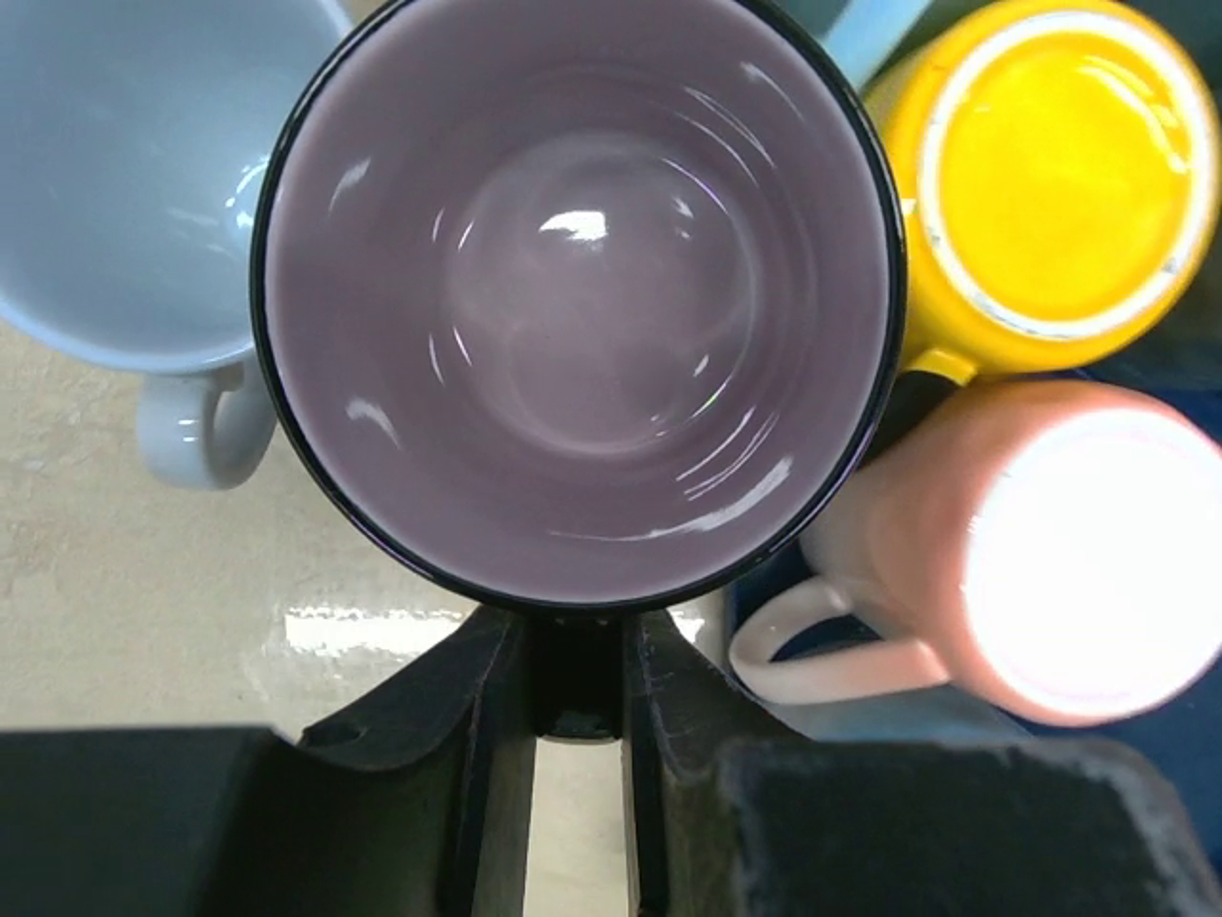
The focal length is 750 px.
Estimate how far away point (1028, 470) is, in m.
0.162
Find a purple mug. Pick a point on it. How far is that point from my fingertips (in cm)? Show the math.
Where the fingertips would meet: pixel (581, 587), depth ≈ 14.8 cm
Purple mug: pixel (579, 266), depth ≈ 11.6 cm
Forward = object depth − fingertip depth = 11.6 − 14.8 = -3.2 cm
Right of the fingertips ≈ 0.1 cm
Down from the fingertips ≈ -5.5 cm
Total distance = √(forward² + right² + down²) = √((-3.2)² + 0.1² + (-5.5)²) = 6.4 cm
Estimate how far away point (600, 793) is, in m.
0.256
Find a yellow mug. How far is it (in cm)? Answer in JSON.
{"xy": [1051, 128], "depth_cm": 15.9}
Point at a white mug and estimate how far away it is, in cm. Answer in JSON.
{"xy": [142, 109], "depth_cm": 16.0}
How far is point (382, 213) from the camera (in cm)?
10.8
